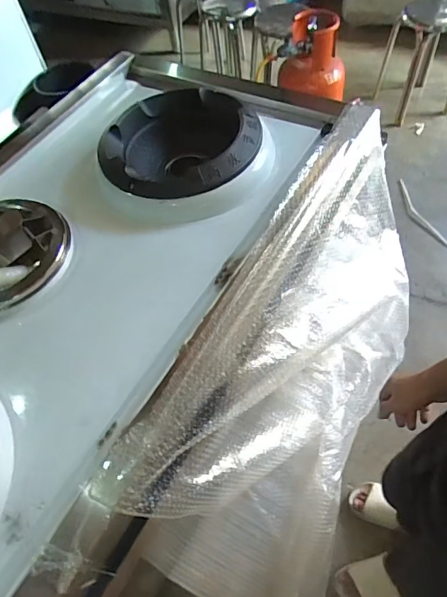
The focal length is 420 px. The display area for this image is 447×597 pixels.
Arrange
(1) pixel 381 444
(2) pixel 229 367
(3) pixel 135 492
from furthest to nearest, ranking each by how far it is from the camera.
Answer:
(1) pixel 381 444
(2) pixel 229 367
(3) pixel 135 492

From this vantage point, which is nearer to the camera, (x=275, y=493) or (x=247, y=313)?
(x=247, y=313)

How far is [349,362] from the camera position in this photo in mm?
1078

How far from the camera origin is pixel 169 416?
641 mm

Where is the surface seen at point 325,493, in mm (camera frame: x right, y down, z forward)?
(226, 430, 888)

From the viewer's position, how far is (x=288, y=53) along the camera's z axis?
182.2cm

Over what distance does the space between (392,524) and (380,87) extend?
7.485 ft

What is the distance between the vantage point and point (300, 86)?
1838 millimetres

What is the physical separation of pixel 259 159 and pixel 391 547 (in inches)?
44.93

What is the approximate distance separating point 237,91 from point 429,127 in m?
1.416

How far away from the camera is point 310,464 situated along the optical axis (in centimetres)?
92.8

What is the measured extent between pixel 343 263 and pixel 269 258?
0.237 m

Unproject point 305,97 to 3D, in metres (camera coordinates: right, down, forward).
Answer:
(0.214, -0.512, 1.120)

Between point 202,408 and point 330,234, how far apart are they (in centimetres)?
48.0

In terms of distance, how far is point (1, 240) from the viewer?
0.970 meters

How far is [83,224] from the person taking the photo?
97.2cm

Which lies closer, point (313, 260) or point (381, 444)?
point (313, 260)

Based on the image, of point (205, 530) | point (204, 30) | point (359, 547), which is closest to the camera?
point (205, 530)

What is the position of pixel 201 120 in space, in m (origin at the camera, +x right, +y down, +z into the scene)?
(-0.055, -0.449, 1.110)

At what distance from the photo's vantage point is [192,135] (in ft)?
3.699

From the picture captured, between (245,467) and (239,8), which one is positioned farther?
(239,8)

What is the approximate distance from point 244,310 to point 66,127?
99.9 centimetres

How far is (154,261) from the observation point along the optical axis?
947 mm
